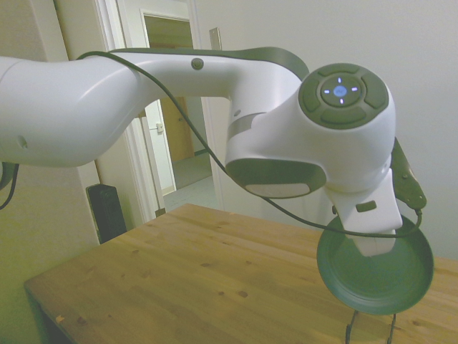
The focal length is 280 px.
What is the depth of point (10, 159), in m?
0.285
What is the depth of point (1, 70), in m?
0.258
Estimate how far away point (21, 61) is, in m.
0.274
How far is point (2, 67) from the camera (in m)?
0.260
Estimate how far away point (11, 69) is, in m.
0.262
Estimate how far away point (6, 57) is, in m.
0.276
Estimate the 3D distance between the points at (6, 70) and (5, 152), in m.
0.077
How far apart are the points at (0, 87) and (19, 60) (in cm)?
3.9
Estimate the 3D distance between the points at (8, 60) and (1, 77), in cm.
2.8
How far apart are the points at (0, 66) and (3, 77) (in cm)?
1.6
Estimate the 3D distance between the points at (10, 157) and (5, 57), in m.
0.099
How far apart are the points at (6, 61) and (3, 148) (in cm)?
8.4
